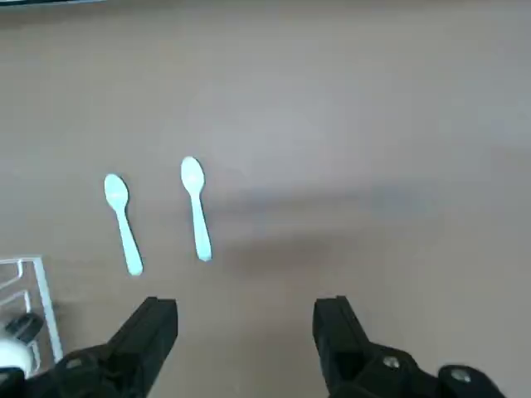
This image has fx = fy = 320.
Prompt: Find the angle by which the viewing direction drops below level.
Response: 85°

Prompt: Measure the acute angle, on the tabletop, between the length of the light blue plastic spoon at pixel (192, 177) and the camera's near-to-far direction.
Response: 11°

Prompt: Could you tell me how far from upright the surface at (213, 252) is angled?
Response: 90°

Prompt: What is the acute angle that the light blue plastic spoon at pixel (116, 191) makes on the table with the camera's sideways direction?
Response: 80°

